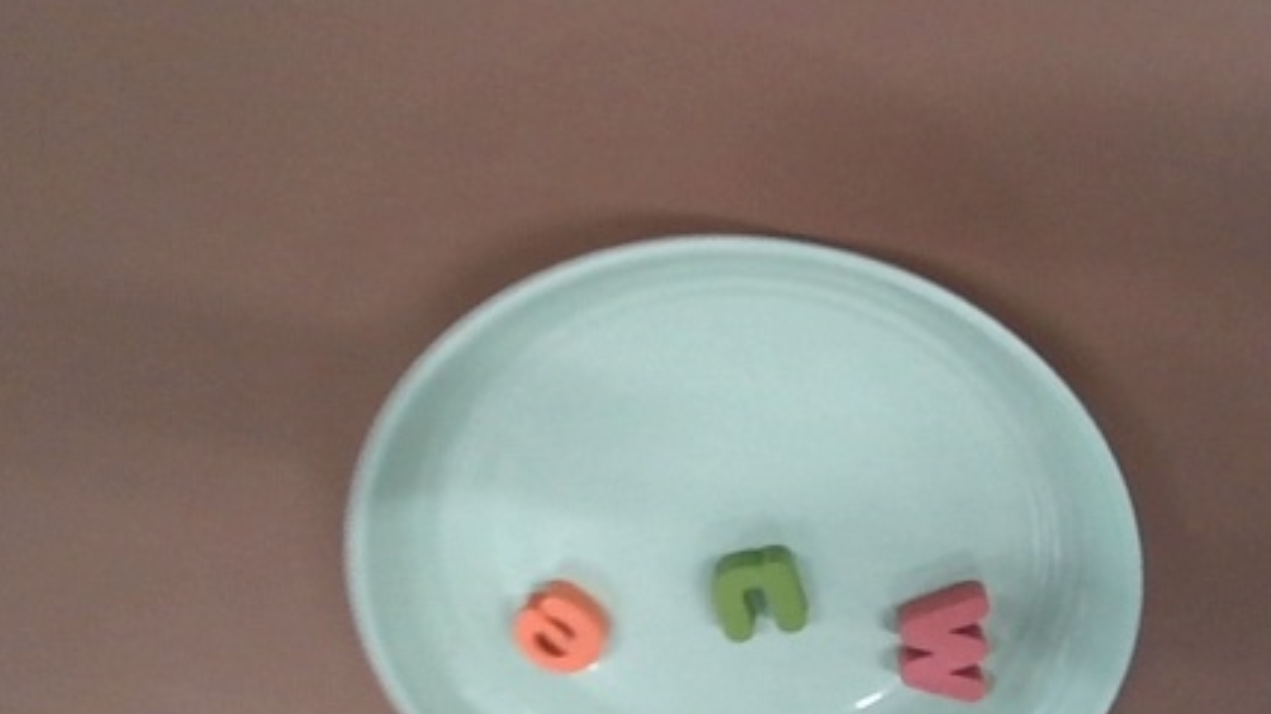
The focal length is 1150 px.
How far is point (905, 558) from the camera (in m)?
0.30
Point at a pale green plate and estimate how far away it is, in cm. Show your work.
Position in the image: (653, 410)
Edge pixels: (348, 562), (1139, 562)
Apparent size = 1139 - 348 = 791 px
Physical size ~ 19.6 cm
Depth = focal length * physical size / apparent size = 1150 * 19.6 / 791 = 28.5 cm
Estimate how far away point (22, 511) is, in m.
0.32
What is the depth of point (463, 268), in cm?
27.6
